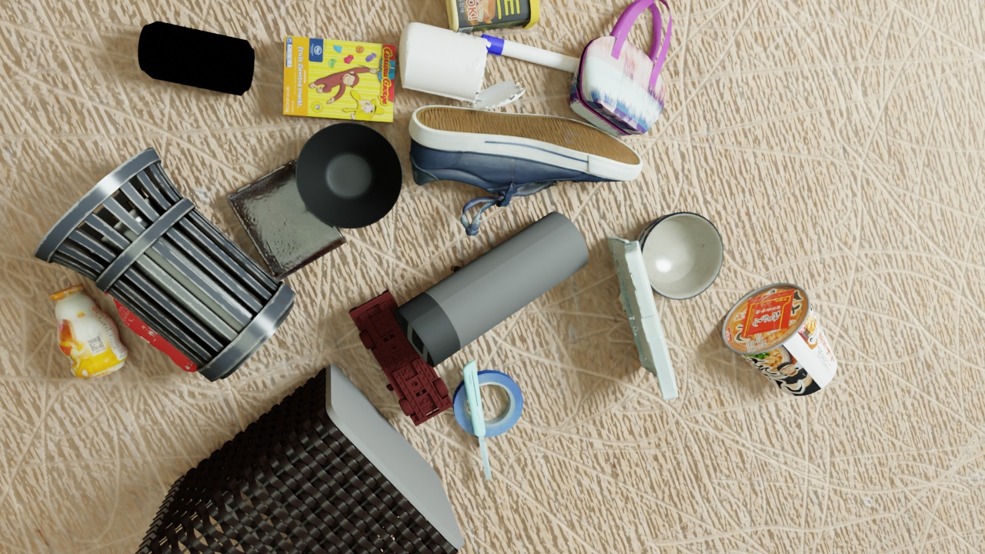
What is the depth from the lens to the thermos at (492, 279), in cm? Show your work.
Edges: (408, 341), (579, 230)
Actual size across the line of sight ≈ 24.8 cm
Size in the image = sqrt((579 - 408)^2 + (341 - 230)^2) = 204 px
Focal length ≈ 710 px
Depth = focal length * actual size / size in the image = 710 * 24.8 / 204 = 86.3 cm
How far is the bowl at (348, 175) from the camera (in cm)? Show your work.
Edges: (295, 175), (402, 175)
Actual size across the line of sight ≈ 13.0 cm
Size in the image = 402 - 295 = 107 px
Depth = focal length * actual size / size in the image = 710 * 13.0 / 107 = 86.3 cm
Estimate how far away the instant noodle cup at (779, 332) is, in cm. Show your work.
Edges: (753, 290), (801, 395)
Actual size across the line of sight ≈ 15.9 cm
Size in the image = sqrt((801 - 753)^2 + (395 - 290)^2) = 115 px
Depth = focal length * actual size / size in the image = 710 * 15.9 / 115 = 98.2 cm
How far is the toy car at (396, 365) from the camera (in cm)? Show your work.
Edges: (366, 302), (434, 416)
Actual size across the line of sight ≈ 16.9 cm
Size in the image = sqrt((434 - 366)^2 + (416 - 302)^2) = 133 px
Depth = focal length * actual size / size in the image = 710 * 16.9 / 133 = 90.2 cm
